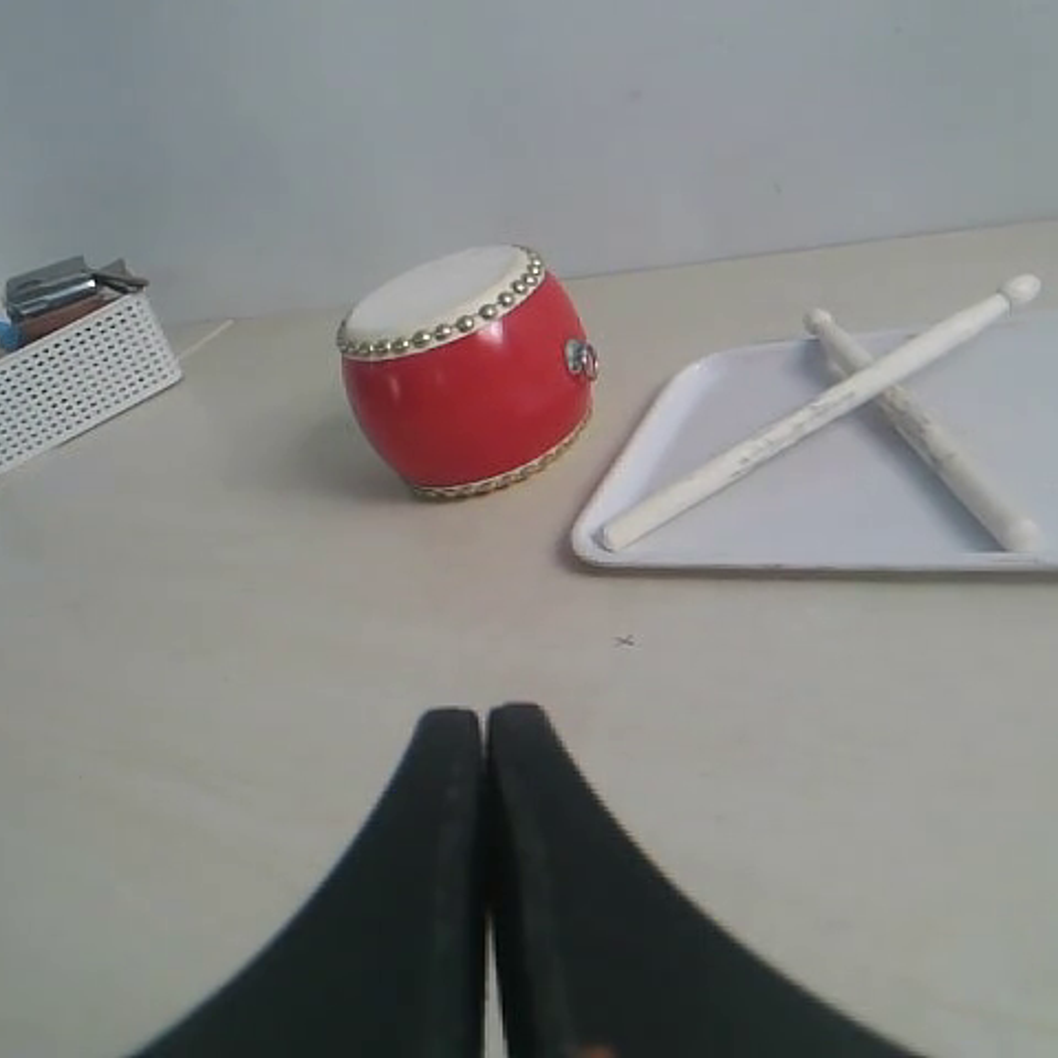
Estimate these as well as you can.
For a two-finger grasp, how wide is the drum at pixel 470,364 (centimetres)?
About 13.4 cm.
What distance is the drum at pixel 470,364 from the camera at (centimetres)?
About 56.7 cm.
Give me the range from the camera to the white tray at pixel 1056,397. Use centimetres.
Roughly 48.5 cm from the viewpoint.
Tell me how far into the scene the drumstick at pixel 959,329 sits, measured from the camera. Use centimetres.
It's 50.7 cm away.
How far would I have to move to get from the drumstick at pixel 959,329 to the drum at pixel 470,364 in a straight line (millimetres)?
234 mm
